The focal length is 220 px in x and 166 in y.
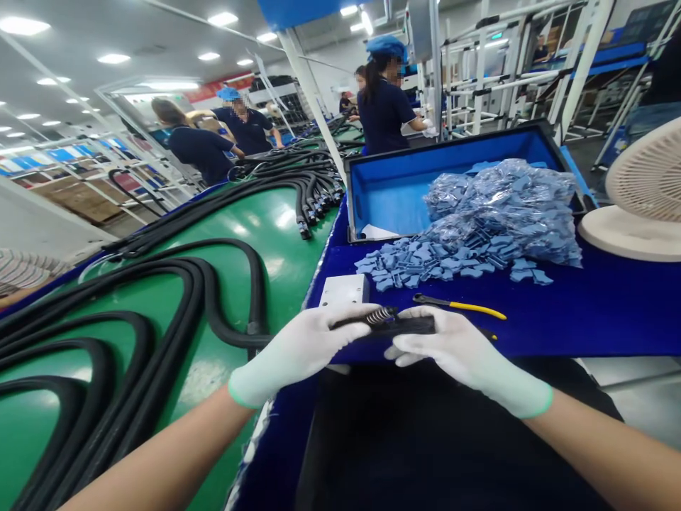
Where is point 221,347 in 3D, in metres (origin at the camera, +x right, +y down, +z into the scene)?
(-0.293, 0.310, 0.621)

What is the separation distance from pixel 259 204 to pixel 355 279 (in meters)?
2.41

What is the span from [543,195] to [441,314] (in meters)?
0.38

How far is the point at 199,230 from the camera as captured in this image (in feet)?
6.48

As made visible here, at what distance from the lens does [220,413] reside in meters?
0.23

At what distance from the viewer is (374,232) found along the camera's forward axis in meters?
0.79

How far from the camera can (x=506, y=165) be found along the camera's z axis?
1.315ft

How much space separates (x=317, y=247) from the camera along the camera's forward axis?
34.81 inches

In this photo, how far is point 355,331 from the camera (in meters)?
0.28

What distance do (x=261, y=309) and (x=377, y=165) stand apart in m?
0.73

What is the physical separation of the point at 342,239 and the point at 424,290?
0.41 metres

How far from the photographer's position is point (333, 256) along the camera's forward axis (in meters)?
0.64

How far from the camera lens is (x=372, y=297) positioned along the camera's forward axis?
1.573ft

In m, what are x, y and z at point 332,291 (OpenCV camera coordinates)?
(-0.014, 0.098, 0.466)

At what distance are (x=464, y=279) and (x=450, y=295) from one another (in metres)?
0.07

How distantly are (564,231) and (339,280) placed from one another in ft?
1.48

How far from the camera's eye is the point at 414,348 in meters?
0.24

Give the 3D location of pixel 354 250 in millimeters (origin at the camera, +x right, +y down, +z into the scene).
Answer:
(43, -17, 625)
